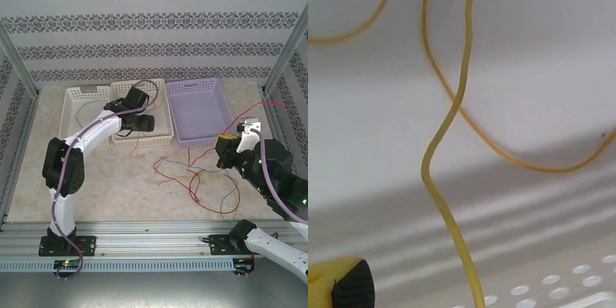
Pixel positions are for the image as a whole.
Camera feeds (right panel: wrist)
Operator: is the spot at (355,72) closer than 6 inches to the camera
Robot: No.
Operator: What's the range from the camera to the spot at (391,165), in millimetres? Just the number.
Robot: 211
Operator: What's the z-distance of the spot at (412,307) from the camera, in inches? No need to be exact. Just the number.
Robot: 8
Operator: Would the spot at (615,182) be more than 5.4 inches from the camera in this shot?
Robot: Yes.
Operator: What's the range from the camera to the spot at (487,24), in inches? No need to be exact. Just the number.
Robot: 8
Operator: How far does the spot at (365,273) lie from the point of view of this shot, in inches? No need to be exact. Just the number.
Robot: 4
